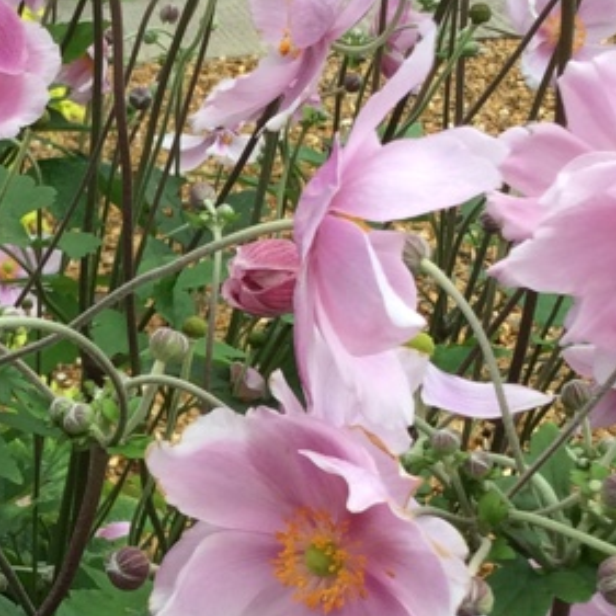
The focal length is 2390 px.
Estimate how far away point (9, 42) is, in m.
0.512
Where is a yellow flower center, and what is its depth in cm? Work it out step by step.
Position in the image: (321, 562)
Opposite edges: (297, 514), (343, 608)
Size in the image = √((343 - 297)² + (608 - 514)²) = 105 px
Real size ≈ 1.9 cm
Depth = focal length × real size / size in the image = 2390 × 1.9 / 105 = 43.2 cm
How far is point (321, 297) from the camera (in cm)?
44.1
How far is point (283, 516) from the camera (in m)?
0.443
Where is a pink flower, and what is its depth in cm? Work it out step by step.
Position in the image: (369, 257)
Opposite edges: (338, 419), (426, 33)
Size in the image = √((426 - 338)² + (419 - 33)²) = 396 px
Real size ≈ 7.3 cm
Depth = focal length × real size / size in the image = 2390 × 7.3 / 396 = 44.1 cm
